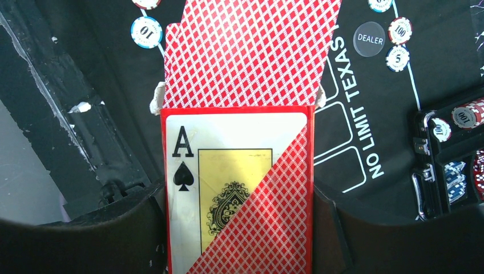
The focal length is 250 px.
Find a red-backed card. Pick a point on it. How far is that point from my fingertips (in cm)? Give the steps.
Where the fingertips would meet: pixel (239, 171), depth: about 14.9 cm
Red-backed card: pixel (237, 149), depth: about 10.2 cm
Ahead = object depth - fingertip depth = 10.2 - 14.9 = -4.7 cm
Right of the fingertips: about 0.0 cm
Down from the fingertips: about -1.5 cm
Total distance = sqrt(ahead^2 + right^2 + down^2) = sqrt((-4.7)^2 + 0.0^2 + (-1.5)^2) = 4.9 cm
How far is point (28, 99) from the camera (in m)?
0.321
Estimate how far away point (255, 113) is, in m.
0.101
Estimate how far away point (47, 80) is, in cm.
32.1
